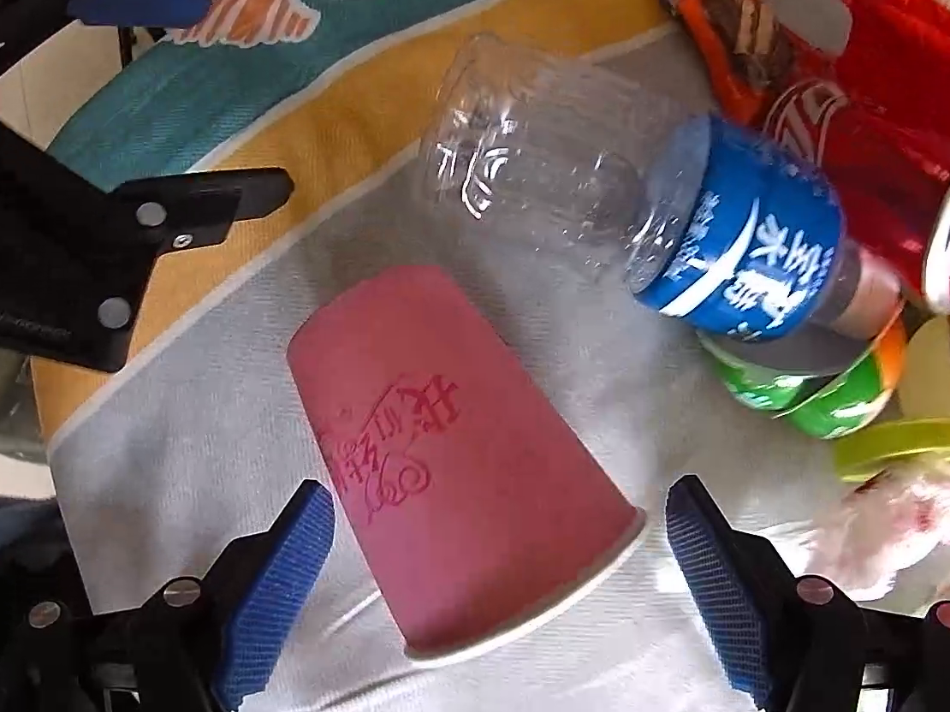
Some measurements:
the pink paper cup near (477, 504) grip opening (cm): 5.1
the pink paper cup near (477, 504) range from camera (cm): 9.9
